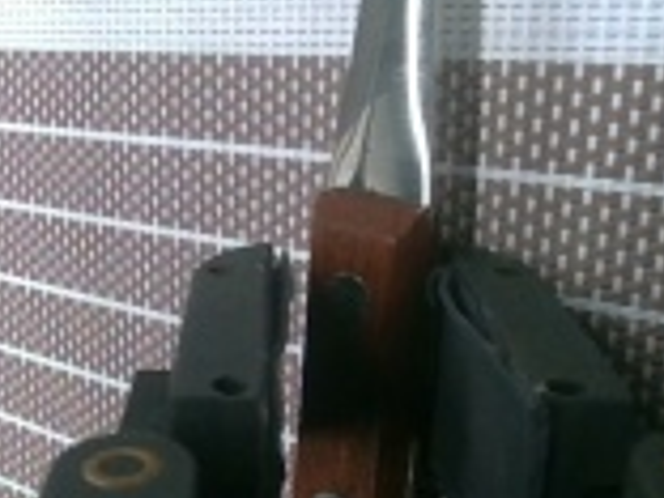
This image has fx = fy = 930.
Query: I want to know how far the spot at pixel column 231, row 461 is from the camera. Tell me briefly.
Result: The depth is 7.5 cm.
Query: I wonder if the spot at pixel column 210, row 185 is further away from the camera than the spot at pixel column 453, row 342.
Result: yes
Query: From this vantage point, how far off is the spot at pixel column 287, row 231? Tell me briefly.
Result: Roughly 12.0 cm from the viewpoint.
